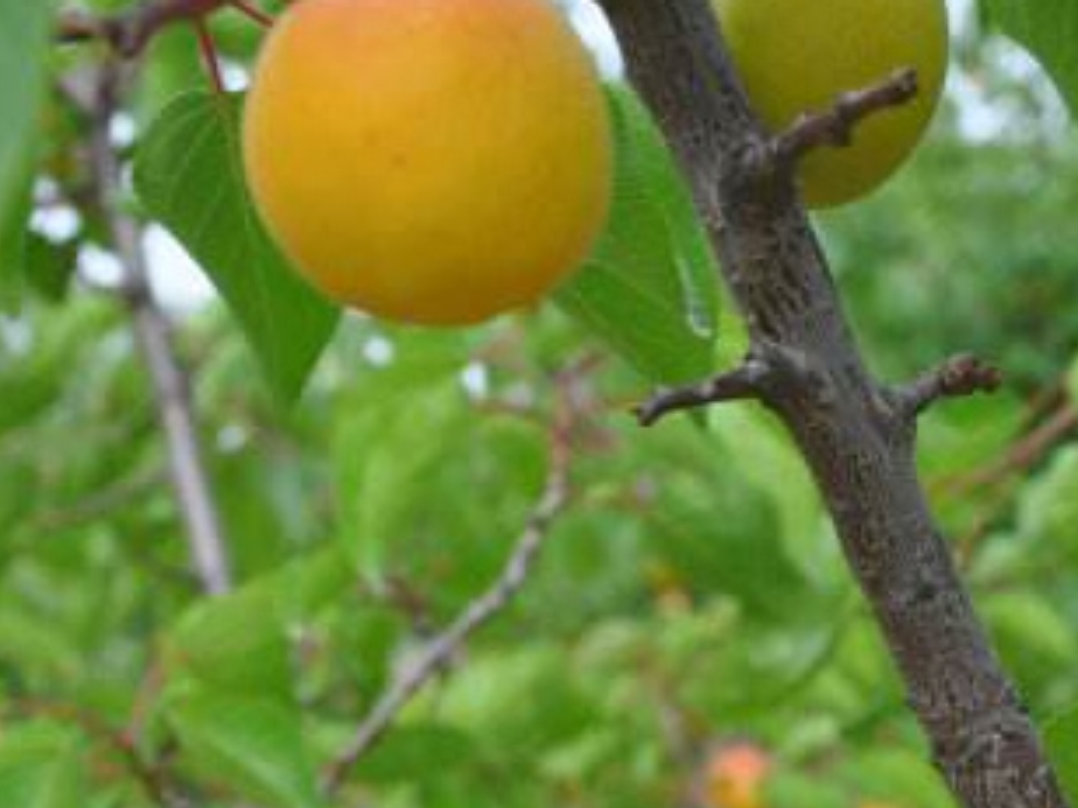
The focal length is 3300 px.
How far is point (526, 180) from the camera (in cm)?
38.3
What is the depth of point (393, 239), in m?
0.384
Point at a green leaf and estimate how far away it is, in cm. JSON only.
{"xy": [232, 236], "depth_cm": 44.8}
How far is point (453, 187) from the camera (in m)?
0.380
